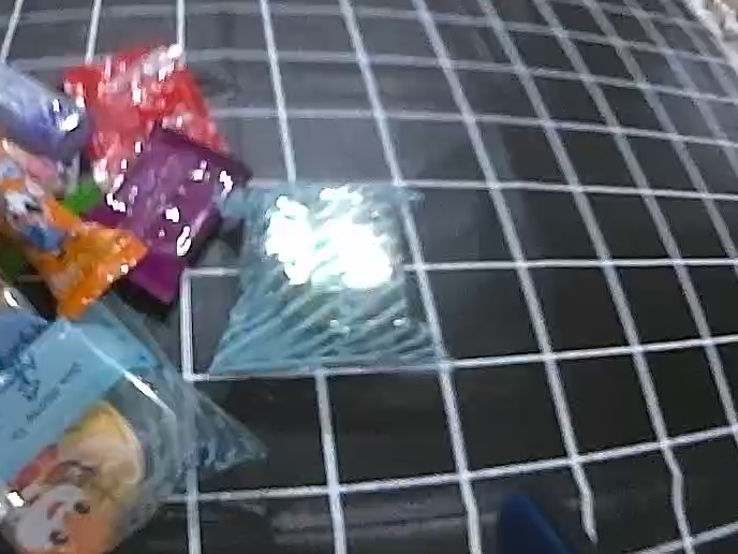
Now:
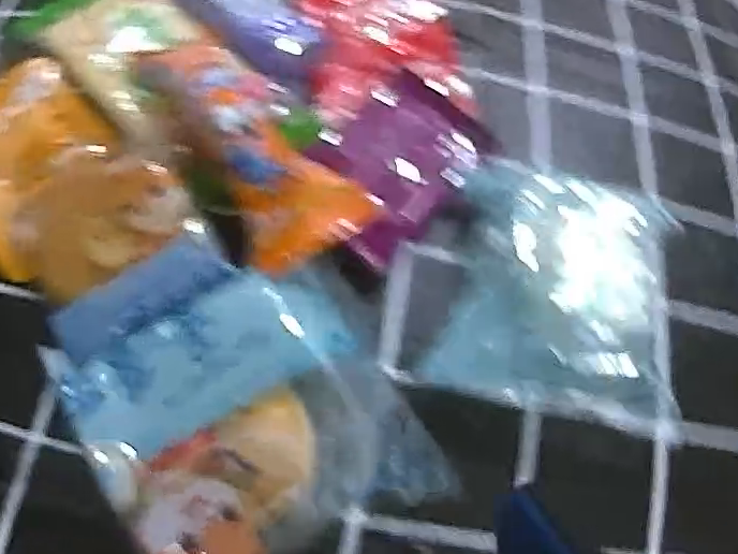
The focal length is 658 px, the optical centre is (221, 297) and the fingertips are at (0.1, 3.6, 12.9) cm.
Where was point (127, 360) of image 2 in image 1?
out of view
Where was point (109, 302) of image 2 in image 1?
out of view
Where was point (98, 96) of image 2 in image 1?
out of view
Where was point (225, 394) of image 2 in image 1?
[58, 418]
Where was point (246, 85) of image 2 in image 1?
[28, 170]
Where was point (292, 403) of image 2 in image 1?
[110, 413]
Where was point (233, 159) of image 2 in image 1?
[28, 235]
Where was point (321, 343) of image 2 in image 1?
[125, 363]
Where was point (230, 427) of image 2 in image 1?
[67, 443]
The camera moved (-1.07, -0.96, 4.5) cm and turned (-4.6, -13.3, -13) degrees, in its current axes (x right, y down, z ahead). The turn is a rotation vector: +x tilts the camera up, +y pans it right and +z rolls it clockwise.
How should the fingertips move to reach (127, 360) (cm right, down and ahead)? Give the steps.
Match in image 1: out of view, so can't triangulate
Depth by eye ≈ 16.5 cm
Right of the camera = (x - centre x) · depth / focal length = (127 - 221) · 16.5 / 658 = -2.4 cm
Down from the camera = (y - centre y) · depth / focal length = (360 - 297) · 16.5 / 658 = 1.6 cm
Offset = (right, down, depth) - fingertips = (-2.4, 1.6, 16.5) - (0.1, 3.6, 12.9) = (-2.5, -2.0, 3.6) cm
Between the fingers? no
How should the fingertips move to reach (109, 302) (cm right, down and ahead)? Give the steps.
Match in image 1: out of view, so can't triangulate
Depth by eye ≈ 18.9 cm
Right of the camera = (x - centre x) · depth / focal length = (109 - 221) · 18.9 / 658 = -3.2 cm
Down from the camera = (y - centre y) · depth / focal length = (302 - 297) · 18.9 / 658 = 0.1 cm
Offset = (right, down, depth) - fingertips = (-3.2, 0.1, 18.9) - (0.1, 3.6, 12.9) = (-3.3, -3.5, 6.0) cm
Between the fingers? no
